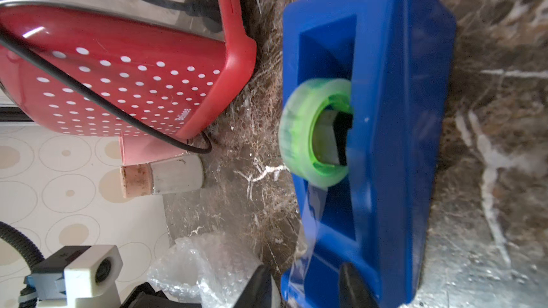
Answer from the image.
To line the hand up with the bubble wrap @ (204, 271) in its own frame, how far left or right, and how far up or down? 9.8 centimeters left, 10.1 centimeters down
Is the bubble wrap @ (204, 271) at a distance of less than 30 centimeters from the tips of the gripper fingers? yes
